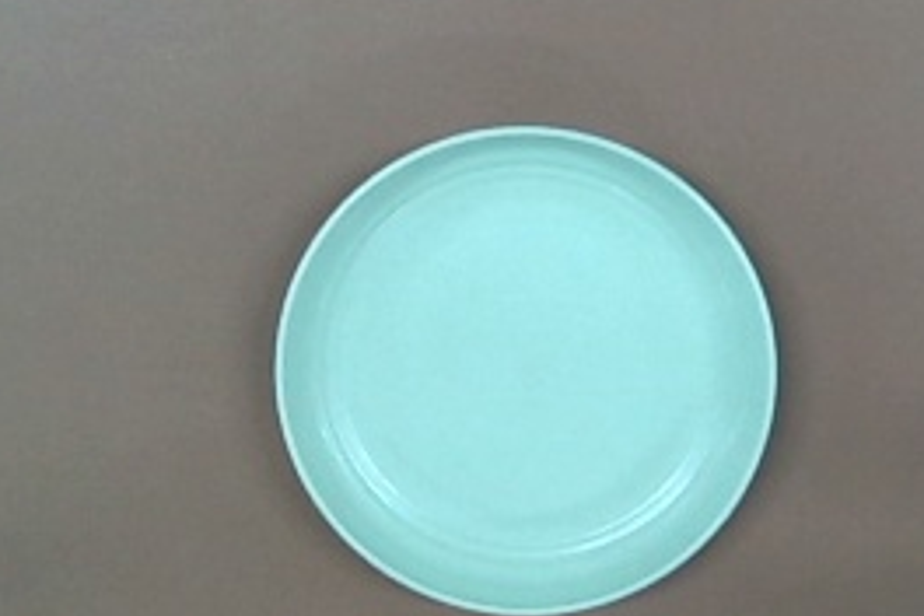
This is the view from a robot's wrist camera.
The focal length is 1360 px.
how wide would u say the green plate is
(in mm)
201 mm

Estimate depth: the green plate. (in mm)
558 mm

